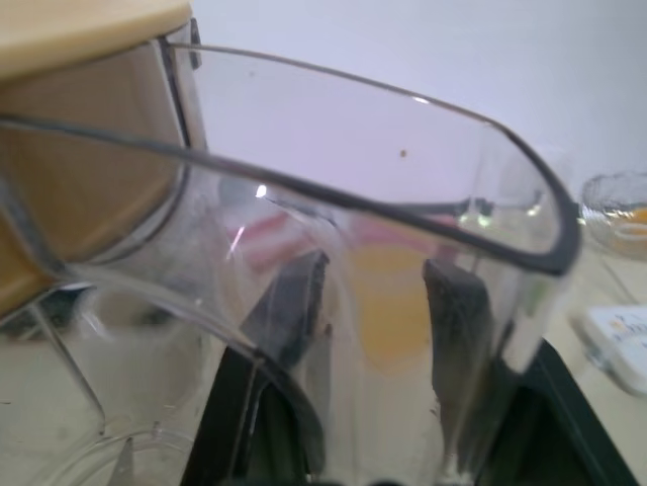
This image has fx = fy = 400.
Question: Estimate the true distance between pixel (550,406) and pixel (252,401).
Answer: Looks like 46 millimeters.

Question: From where the camera sits, does pixel (612,211) lie nearer than pixel (550,406)? Return a boolean.
Answer: False

Question: Of pixel (620,369) and pixel (252,401), which one is farther from the camera?
Answer: I'd go with pixel (620,369).

Question: I'm wondering how far pixel (240,357) is from pixel (612,384).
Answer: Roughly 372 millimeters in a straight line.

Question: Distance of pixel (240,357) from the lens?
Answer: 65 millimeters.

Question: what is distance of pixel (613,347) to the camera
Answer: Close to 336 millimeters.

